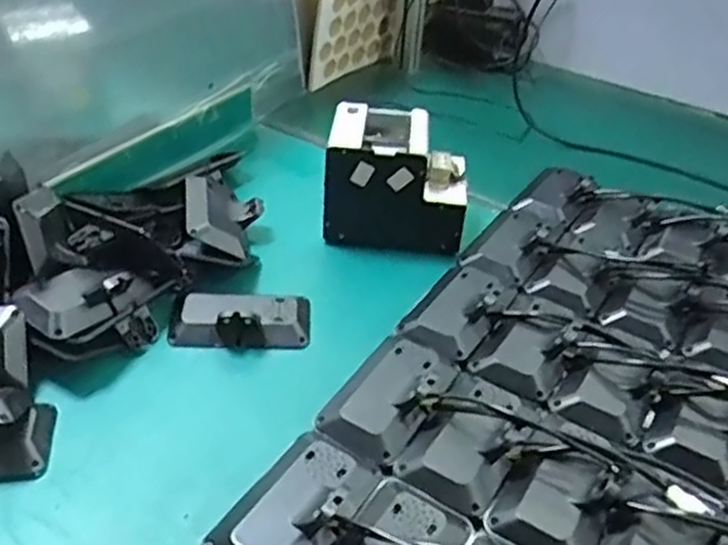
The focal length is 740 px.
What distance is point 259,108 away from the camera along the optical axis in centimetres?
125.4

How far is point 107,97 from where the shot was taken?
1212 mm

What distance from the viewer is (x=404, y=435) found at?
715mm

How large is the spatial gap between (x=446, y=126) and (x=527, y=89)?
0.170m

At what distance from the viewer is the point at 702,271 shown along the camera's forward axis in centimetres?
86.7

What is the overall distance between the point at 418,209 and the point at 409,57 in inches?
24.51

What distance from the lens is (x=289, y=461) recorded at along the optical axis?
66.4 cm

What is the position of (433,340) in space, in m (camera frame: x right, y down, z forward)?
(0.077, 0.076, 0.820)

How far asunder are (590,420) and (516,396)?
7.7cm

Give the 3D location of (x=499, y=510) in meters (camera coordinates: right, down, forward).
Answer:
(0.120, 0.211, 0.654)

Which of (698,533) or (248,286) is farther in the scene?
(248,286)

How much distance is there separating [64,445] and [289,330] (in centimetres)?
25.7

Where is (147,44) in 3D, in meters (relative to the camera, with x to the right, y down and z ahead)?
(-0.341, -0.360, 1.157)

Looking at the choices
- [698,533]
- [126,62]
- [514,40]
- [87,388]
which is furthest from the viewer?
[514,40]

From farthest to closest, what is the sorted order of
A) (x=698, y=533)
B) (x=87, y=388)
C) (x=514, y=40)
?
(x=514, y=40), (x=87, y=388), (x=698, y=533)

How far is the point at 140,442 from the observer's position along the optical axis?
2.330ft

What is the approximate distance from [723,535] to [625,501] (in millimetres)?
80

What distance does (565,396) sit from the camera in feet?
2.517

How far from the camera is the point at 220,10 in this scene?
1.116 meters

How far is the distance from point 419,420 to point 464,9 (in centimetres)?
102.5

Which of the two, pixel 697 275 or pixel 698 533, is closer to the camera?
pixel 698 533

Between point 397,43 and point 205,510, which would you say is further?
point 397,43

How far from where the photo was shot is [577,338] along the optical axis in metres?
0.802
